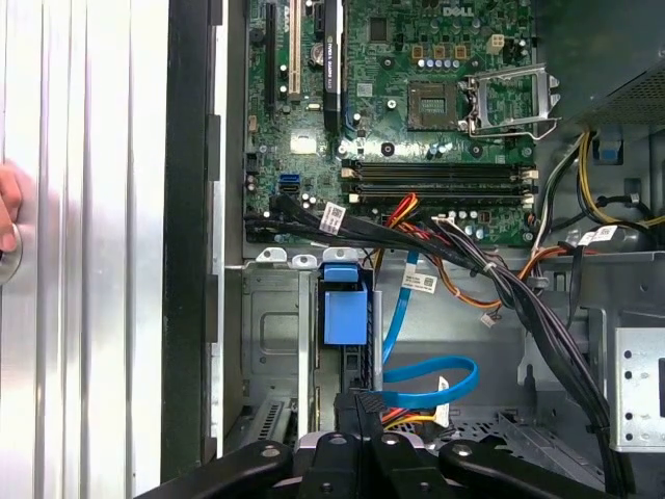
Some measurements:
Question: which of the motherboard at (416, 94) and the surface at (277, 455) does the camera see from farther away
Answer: The motherboard at (416, 94)

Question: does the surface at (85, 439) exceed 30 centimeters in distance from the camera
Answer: Yes

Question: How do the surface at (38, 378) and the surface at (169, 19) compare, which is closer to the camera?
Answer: The surface at (169, 19)

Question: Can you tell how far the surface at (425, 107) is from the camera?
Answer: 35.2 centimeters

